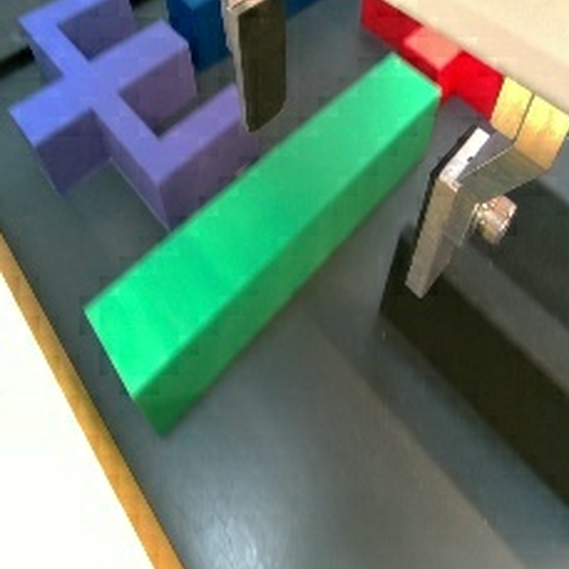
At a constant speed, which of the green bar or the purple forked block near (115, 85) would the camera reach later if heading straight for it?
the purple forked block
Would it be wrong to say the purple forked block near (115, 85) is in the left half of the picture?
no
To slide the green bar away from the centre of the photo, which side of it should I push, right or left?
right
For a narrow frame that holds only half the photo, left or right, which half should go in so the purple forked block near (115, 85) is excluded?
right
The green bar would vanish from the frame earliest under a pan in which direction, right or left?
right
